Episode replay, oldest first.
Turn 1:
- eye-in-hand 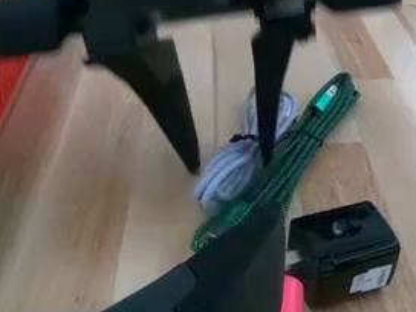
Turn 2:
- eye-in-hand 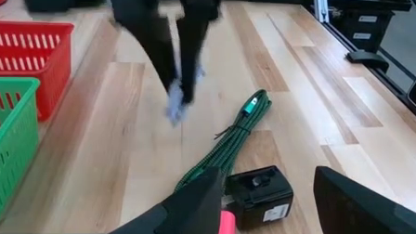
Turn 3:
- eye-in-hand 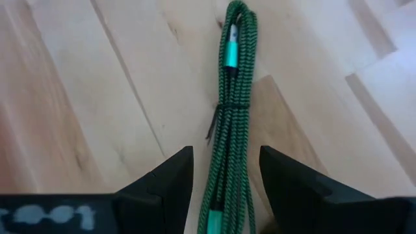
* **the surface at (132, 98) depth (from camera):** 142 mm
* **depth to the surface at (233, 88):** 129 mm
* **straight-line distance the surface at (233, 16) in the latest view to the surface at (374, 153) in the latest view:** 126 mm
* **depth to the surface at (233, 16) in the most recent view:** 135 mm
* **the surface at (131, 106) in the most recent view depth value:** 141 mm
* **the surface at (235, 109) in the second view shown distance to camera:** 330 mm
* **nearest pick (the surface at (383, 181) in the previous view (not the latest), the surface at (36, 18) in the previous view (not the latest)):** the surface at (383, 181) in the previous view (not the latest)
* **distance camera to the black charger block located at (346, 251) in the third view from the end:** 197 mm
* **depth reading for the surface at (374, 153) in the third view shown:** 134 mm
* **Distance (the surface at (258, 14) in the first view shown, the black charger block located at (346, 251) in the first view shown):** 115 mm
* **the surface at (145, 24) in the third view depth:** 149 mm
